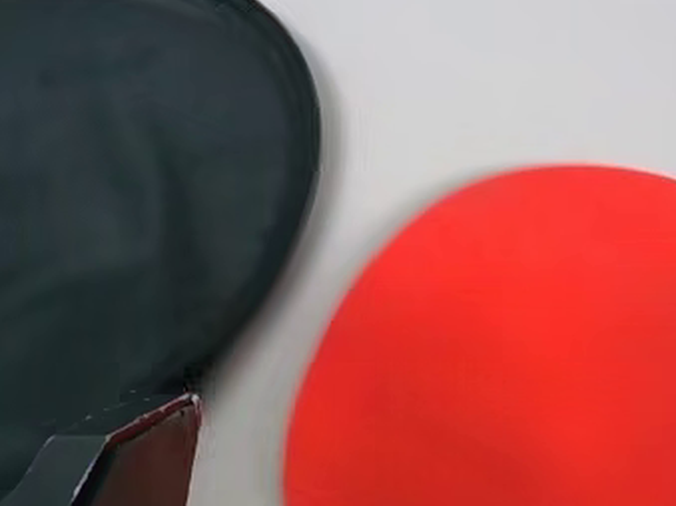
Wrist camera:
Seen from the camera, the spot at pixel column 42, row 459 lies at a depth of 74 mm.
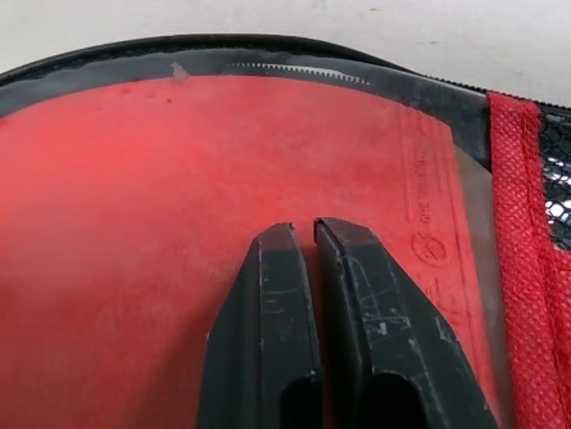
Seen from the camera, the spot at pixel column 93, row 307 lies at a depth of 101 mm.
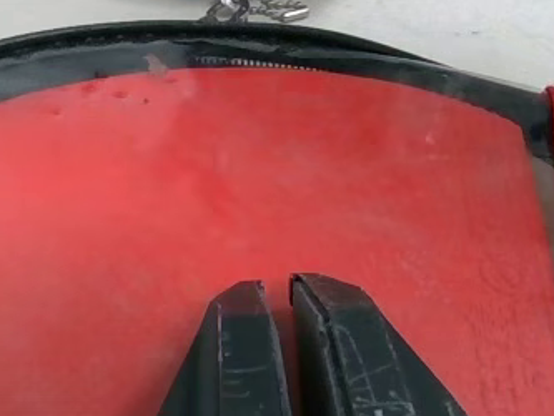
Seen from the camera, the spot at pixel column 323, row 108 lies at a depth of 138 mm.
